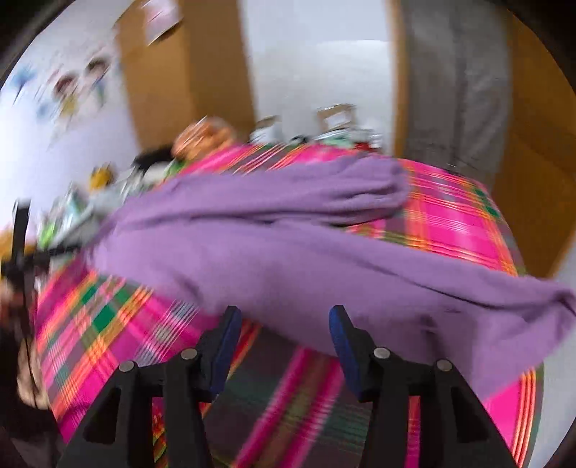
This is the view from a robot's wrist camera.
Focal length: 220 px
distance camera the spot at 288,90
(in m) 1.171 metres.
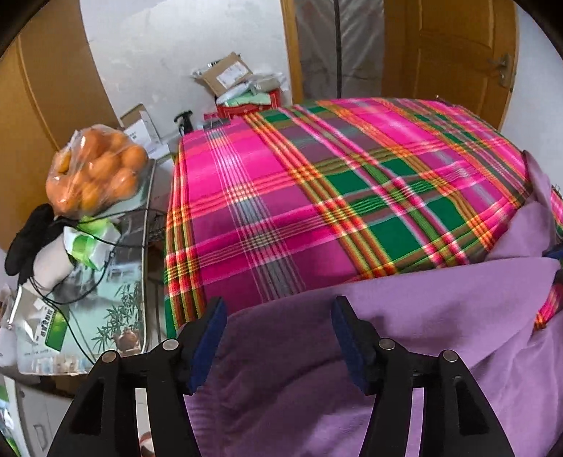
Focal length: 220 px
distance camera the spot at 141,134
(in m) 0.869 metres.
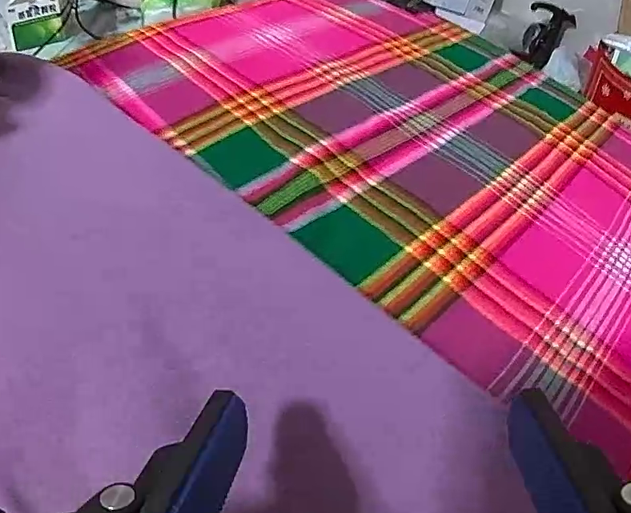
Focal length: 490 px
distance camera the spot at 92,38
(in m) 0.600 metres.
